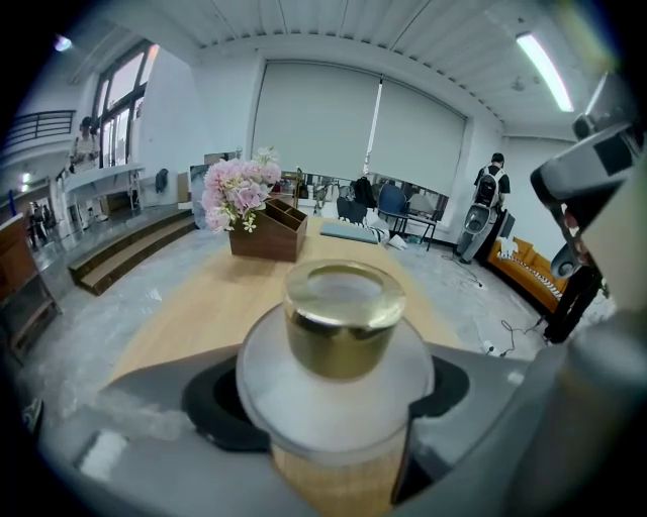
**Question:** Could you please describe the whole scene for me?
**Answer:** The view shows a light wooden table in a bright room with white walls, with a shiny gold-coloured cylindrical object close to the camera. Further along the table are pink and white flowers and a brown wooden box with compartments. In the background there are large pale window blinds, some chairs, an orange sofa and a person wearing a backpack.

**Question:** Tell me the distance between the camera and the small jar at (x=339, y=332). Answer in a sentence.
**Answer:** It's 2.3 in away.

**Question:** Estimate how far from the lens the point at (x=272, y=239) is. Tell me briefly.
**Answer:** 11.8 in.

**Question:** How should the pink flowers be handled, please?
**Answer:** Please handle them gently, holding them by the stems so the petals aren't crushed.

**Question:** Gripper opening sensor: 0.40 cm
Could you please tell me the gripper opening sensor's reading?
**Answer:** It reads 0.40 cm.

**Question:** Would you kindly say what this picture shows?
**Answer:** It shows a wide-angle view from a gripper of a gold-coloured cylindrical object in front of a wooden table, with a large white-walled room behind it.

